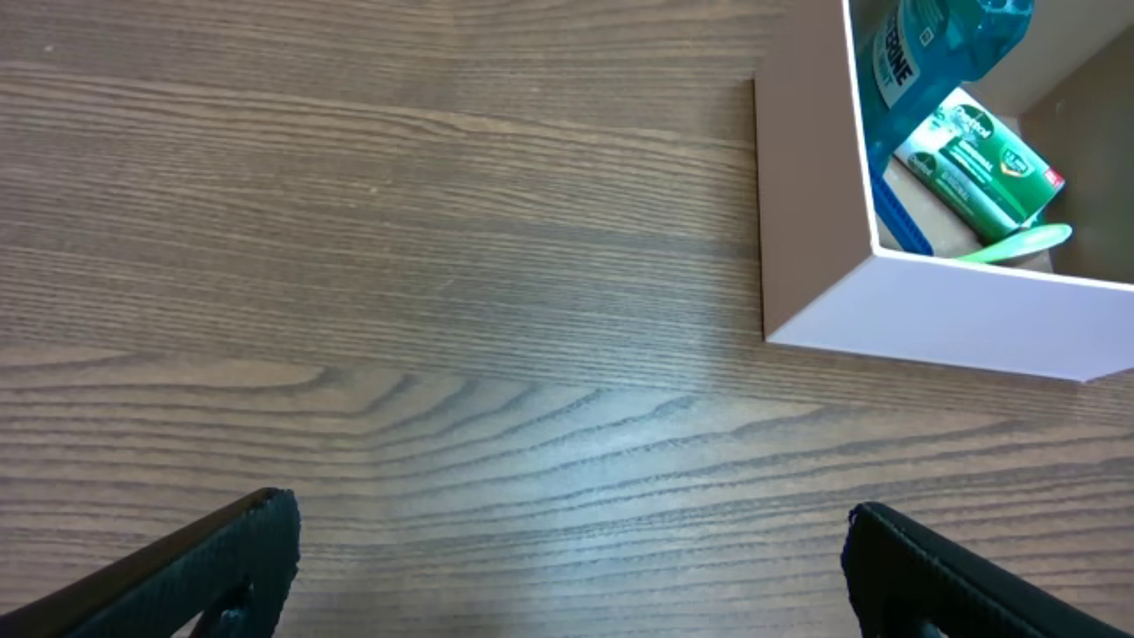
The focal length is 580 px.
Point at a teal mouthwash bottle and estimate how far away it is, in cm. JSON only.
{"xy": [939, 43], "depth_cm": 24.2}
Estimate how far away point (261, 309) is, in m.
0.285
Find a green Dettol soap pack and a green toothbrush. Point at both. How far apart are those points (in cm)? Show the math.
Green Dettol soap pack: at (966, 156), depth: about 32.9 cm
Green toothbrush: at (1049, 236), depth: about 32.0 cm
Gap in the image plane: about 6.3 cm
Depth gap = 32.9 - 32.0 = 0.9 cm
Straight-line distance = sqrt(gap in the image plane^2 + depth gap^2) = sqrt(6.3^2 + 0.9^2) = 6.4 cm
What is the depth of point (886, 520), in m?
0.085
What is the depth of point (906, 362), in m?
0.309
